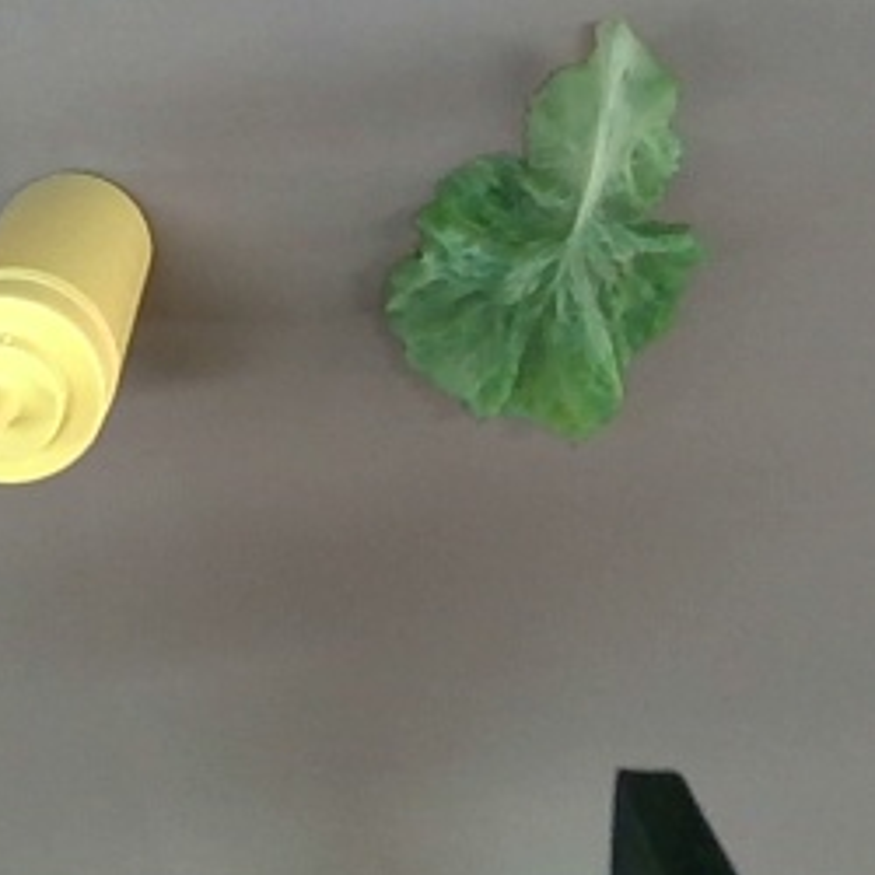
Operator: Determine the physical width of the green lettuce leaf. In meters, please.
Robot: 0.106 m.
Operator: Which of these is closer to the viewer: the yellow squeeze bottle or the green lettuce leaf?
Robot: The yellow squeeze bottle.
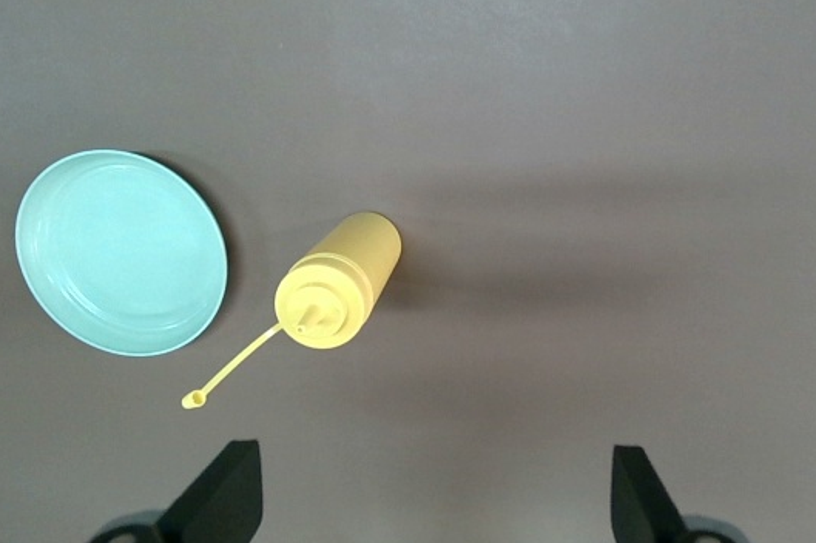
Operator: Determine the physical width of the mint-green plate. In meters, please.
Robot: 0.198 m.
Operator: Which of these is closer to the viewer: the yellow squeeze bottle at x=329, y=292 or the mint-green plate?
Robot: The yellow squeeze bottle.
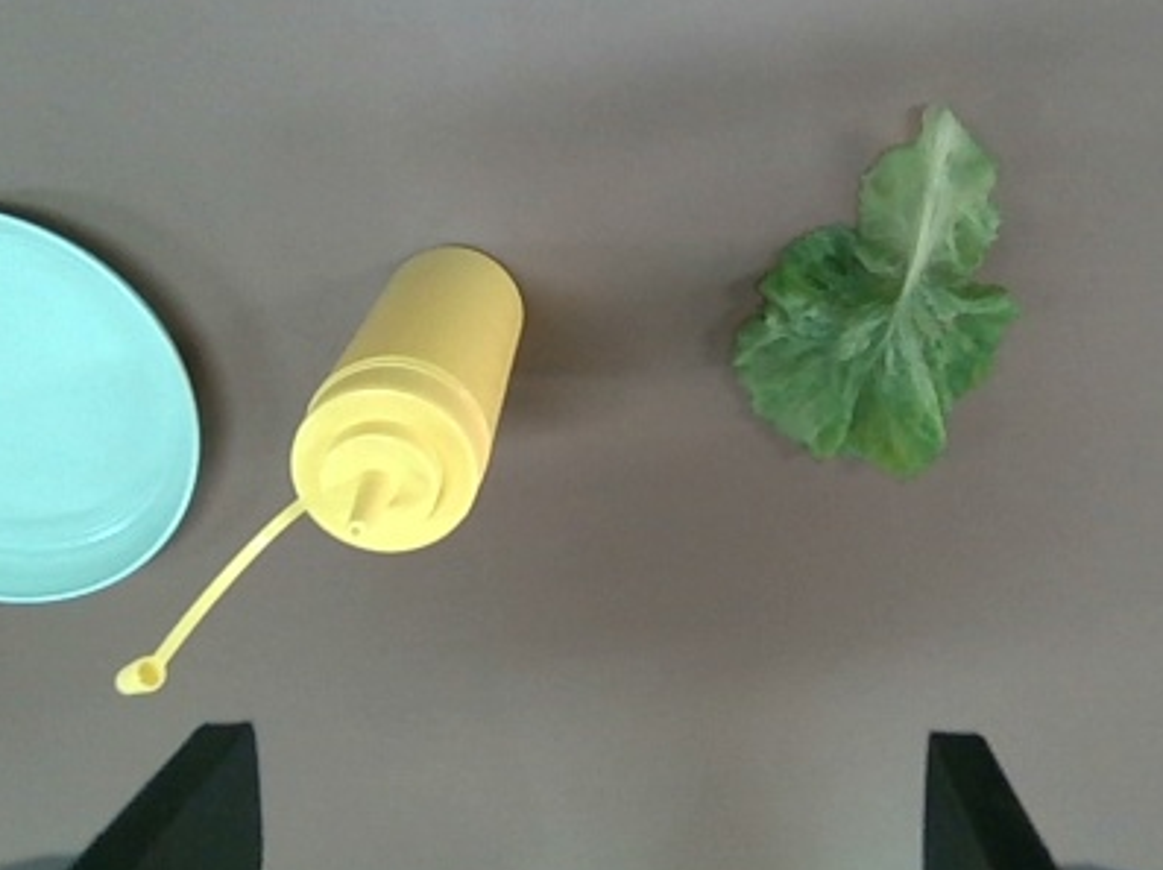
Operator: Which of these is closer to the viewer: the yellow squeeze bottle at x=394, y=443 or the green lettuce leaf?
Robot: The yellow squeeze bottle.
